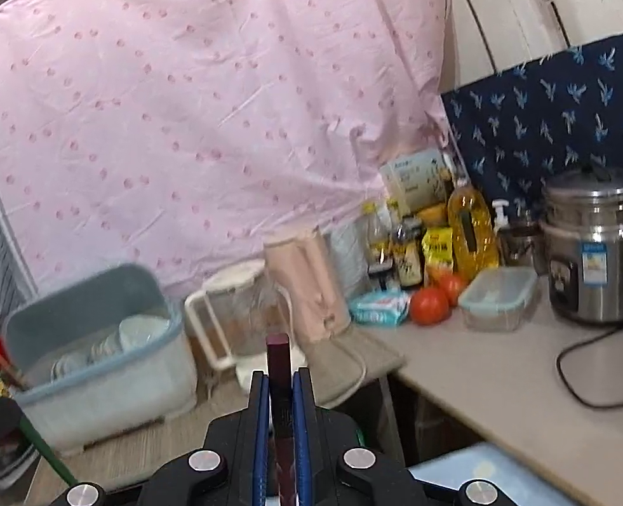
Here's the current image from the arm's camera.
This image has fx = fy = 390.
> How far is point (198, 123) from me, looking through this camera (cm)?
89.1
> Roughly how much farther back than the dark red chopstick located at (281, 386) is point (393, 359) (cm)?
59.6
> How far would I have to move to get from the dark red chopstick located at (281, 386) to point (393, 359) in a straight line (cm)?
63.7
